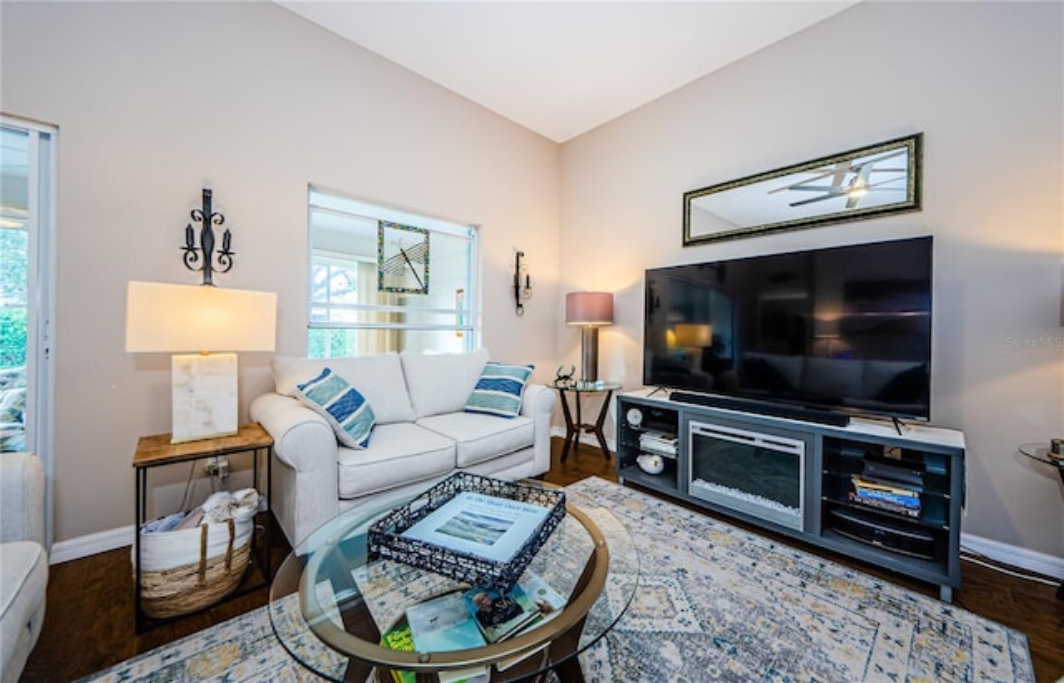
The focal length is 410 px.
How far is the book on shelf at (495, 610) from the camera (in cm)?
99.0
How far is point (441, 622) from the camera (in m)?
0.957
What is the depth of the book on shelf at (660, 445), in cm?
256.1
